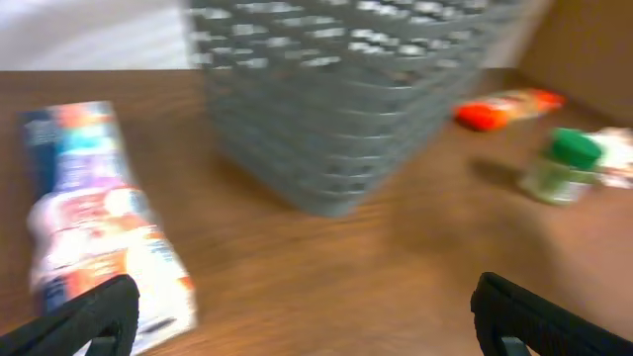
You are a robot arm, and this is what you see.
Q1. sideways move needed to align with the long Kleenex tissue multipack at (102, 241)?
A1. 13.8cm left

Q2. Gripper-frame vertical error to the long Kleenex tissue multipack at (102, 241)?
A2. 5.5cm down

